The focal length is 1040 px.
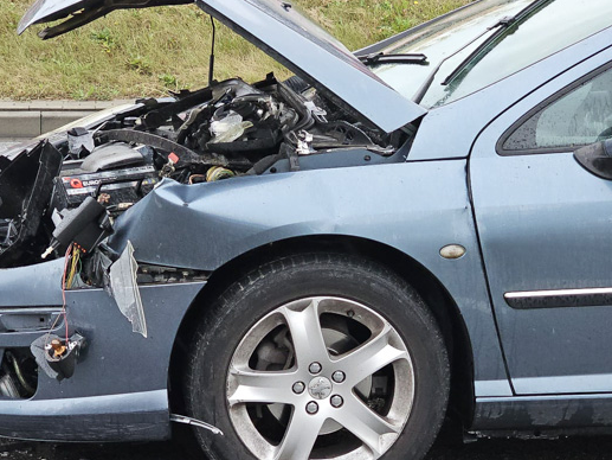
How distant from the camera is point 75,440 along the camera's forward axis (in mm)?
3022

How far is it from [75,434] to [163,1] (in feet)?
4.69

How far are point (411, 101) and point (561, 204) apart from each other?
0.55m

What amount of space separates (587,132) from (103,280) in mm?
1437

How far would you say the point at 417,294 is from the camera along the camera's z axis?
9.82 feet

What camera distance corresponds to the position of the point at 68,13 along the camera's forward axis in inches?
117

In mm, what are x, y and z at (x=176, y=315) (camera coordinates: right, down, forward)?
(-362, 241, 2911)

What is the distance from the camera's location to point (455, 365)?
3111 millimetres

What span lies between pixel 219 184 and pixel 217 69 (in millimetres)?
6160

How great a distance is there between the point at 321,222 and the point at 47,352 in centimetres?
84

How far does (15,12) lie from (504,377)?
8.04 metres

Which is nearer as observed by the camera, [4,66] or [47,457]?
[47,457]

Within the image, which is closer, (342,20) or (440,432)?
(440,432)

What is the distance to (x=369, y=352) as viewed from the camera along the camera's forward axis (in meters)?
2.96

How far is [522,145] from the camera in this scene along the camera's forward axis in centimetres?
296

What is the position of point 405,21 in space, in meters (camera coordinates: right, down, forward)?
(0.96, -2.01, 10.10)

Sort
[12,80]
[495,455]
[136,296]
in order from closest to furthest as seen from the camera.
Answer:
[136,296] → [495,455] → [12,80]

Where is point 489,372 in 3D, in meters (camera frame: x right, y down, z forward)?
(0.52, 0.41, 2.98)

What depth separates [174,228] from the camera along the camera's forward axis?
2.88m

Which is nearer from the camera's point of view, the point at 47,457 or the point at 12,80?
the point at 47,457

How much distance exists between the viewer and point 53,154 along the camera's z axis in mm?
3317

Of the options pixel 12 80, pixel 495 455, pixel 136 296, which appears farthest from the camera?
pixel 12 80

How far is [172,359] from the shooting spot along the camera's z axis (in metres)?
3.05
